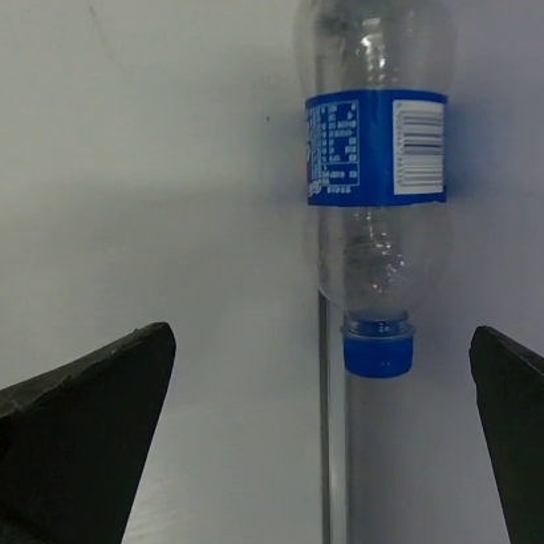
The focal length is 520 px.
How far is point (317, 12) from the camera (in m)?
0.195
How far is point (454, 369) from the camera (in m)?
0.225
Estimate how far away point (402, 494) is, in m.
0.259
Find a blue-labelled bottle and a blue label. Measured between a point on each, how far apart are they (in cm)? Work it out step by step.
Blue-labelled bottle: at (373, 35), depth ≈ 18.3 cm
Blue label: at (376, 142), depth ≈ 18.2 cm
Offset in the image plane ≈ 3.8 cm
Depth offset = 18.3 - 18.2 = 0.1 cm
Straight-line distance = sqrt(offset in the image plane^2 + depth offset^2) = sqrt(3.8^2 + 0.1^2) = 3.8 cm
